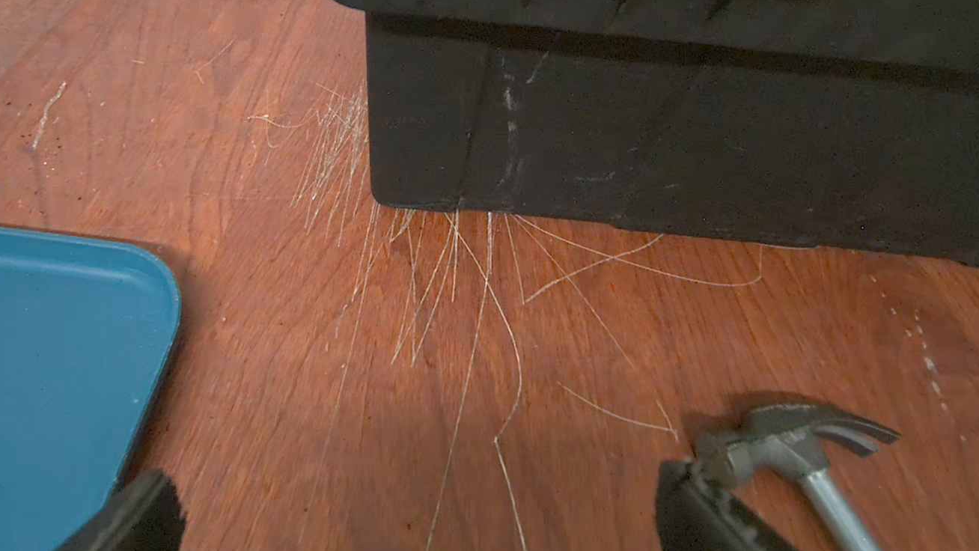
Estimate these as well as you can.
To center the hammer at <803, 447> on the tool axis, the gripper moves 0.120 m right and 0.047 m down.
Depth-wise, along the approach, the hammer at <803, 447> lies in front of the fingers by 0.052 m.
